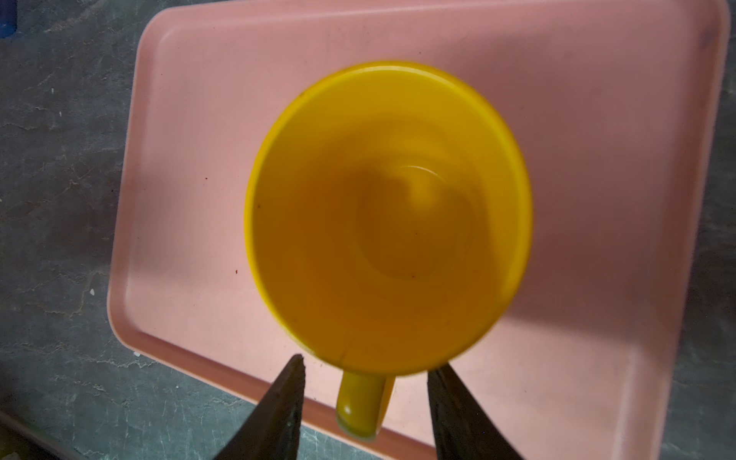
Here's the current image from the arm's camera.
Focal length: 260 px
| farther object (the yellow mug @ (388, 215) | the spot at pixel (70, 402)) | the spot at pixel (70, 402) |
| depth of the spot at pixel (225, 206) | 8.1 inches |
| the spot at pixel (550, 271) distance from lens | 5.6 inches |
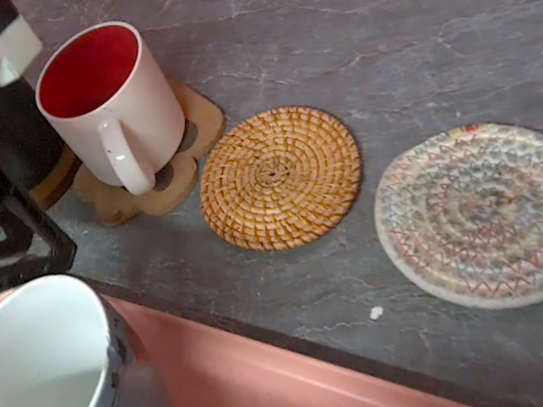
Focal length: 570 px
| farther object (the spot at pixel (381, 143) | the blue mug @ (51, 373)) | the spot at pixel (381, 143) |
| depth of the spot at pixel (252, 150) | 15.8 inches |
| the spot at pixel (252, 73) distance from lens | 17.6 inches |
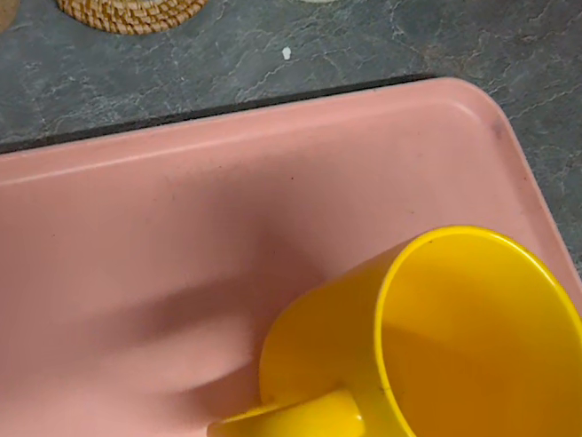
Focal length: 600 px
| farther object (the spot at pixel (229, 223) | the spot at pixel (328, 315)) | the spot at pixel (229, 223) |
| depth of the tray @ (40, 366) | 9.1 inches |
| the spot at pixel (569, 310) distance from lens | 9.0 inches |
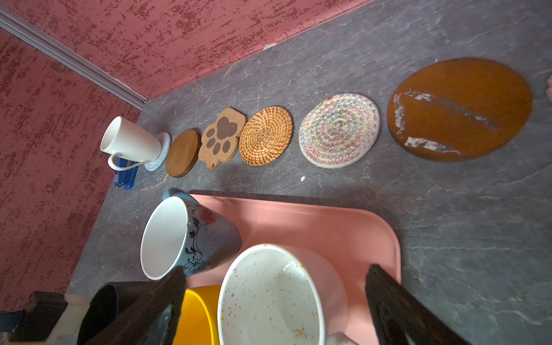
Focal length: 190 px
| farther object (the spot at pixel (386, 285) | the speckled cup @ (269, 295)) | the speckled cup @ (269, 295) |
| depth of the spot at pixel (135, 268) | 15.8 inches |
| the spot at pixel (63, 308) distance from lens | 7.6 inches |
